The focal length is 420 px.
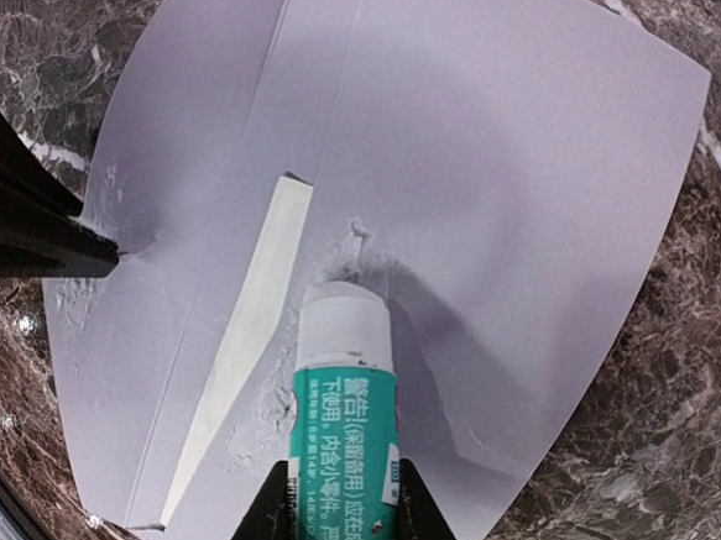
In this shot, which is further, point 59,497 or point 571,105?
point 59,497

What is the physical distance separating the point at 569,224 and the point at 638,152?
2.6 centimetres

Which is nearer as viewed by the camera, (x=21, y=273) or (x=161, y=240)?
(x=21, y=273)

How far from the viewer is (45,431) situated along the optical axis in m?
0.155

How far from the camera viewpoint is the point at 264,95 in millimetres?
106

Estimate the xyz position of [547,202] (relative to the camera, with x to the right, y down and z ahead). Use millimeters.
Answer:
(44, -16, 93)

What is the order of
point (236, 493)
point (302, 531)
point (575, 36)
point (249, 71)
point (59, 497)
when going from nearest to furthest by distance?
point (302, 531), point (575, 36), point (249, 71), point (236, 493), point (59, 497)

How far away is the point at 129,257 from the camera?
123mm

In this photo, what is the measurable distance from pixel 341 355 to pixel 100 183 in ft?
0.345

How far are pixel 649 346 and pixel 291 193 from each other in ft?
0.336

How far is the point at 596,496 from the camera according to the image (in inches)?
3.90

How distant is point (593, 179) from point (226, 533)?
16.4 centimetres

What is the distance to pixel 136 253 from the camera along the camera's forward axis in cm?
12.2

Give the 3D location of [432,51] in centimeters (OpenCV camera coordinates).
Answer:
(1.8, -5.4, 9.4)

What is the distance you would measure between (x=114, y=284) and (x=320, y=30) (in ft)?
0.339

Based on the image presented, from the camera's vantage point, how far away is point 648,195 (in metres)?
0.087

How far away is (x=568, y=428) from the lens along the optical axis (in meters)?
0.099

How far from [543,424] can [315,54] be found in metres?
0.114

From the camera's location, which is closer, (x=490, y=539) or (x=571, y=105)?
(x=571, y=105)

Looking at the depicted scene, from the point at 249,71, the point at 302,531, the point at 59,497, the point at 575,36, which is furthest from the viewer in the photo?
the point at 59,497

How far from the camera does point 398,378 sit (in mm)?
107

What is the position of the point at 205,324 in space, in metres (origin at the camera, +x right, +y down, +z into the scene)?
(-0.046, 0.016, 0.119)

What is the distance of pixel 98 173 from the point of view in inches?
4.87
